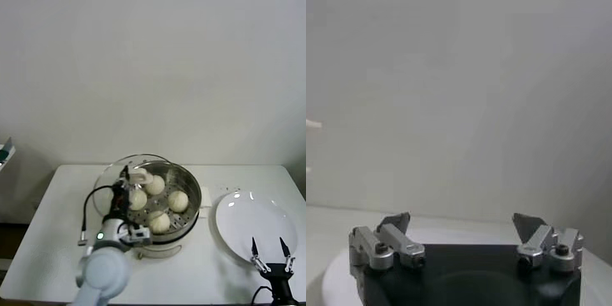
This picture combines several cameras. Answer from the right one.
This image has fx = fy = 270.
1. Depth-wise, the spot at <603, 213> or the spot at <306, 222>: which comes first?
That would be the spot at <306, 222>.
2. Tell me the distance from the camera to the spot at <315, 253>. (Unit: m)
Roughly 0.397 m.
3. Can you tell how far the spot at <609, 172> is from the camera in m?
The depth is 0.702 m.
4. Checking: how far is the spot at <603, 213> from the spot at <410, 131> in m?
My estimate is 0.533 m.
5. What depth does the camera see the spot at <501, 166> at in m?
Approximately 0.675 m.
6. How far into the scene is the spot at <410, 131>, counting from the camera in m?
It's 0.650 m away.
